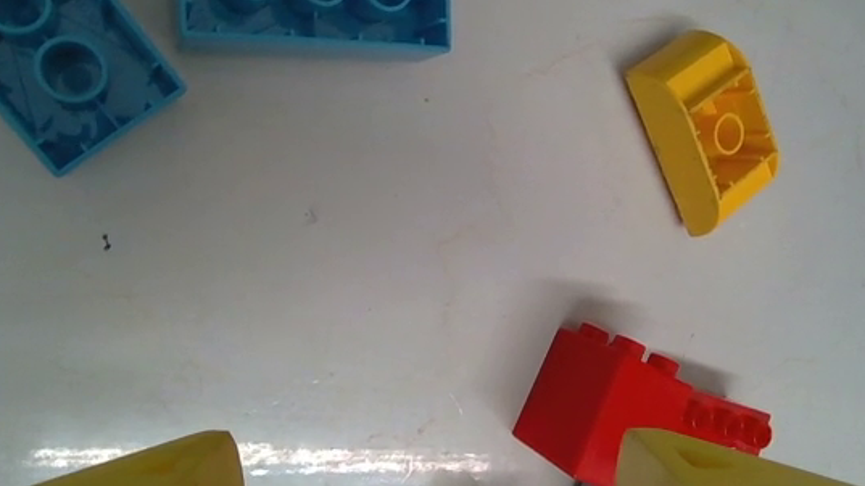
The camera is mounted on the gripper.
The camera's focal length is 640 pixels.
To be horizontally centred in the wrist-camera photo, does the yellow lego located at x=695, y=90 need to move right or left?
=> Left
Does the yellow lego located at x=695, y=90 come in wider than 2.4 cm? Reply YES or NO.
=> YES
